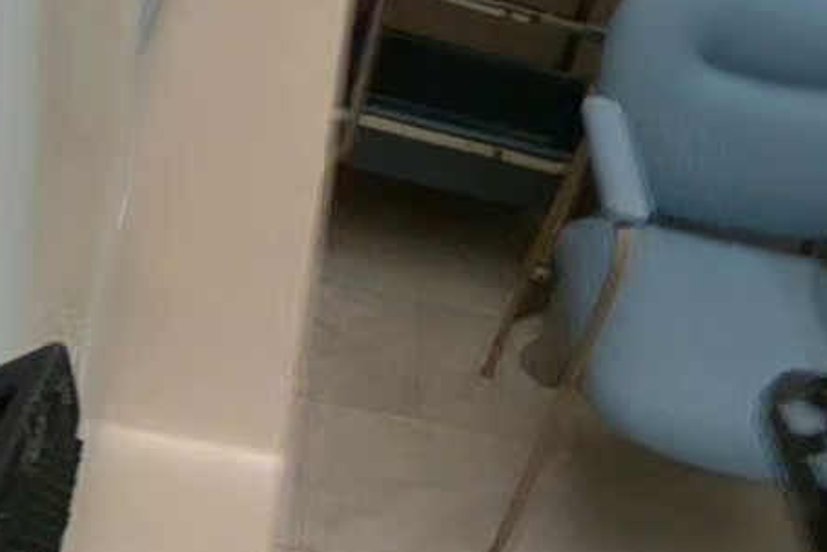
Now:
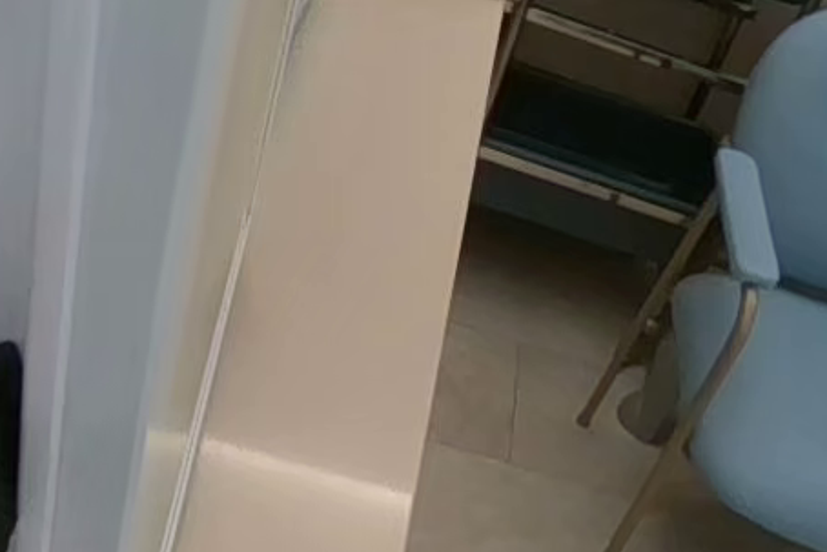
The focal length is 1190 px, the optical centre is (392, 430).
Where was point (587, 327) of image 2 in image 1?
[483, 281]
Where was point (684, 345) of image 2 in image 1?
[571, 288]
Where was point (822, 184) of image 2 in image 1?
[686, 123]
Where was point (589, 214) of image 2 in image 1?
[474, 171]
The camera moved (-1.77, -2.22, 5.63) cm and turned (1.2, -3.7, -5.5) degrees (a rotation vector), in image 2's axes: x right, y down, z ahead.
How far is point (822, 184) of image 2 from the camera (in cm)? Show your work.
Same point in image 1: (686, 123)
Lens distortion: small
Corrected for the turn = (686, 123) rotated by (-1.2, 3.7, 5.5) degrees = (795, 177)
Shift in x = 795 - 822 = -27 px
Pixels from centre = 795 - 392 = 403 px
Depth = (focal length × move right - pixels from centre × move ahead) / shift = (1190 × (-1.77) - 403 × 5.63) / (-27) = (-2106.3 - 2268.89) / (-27) = -4375.19 / (-27) = 162.0 cm
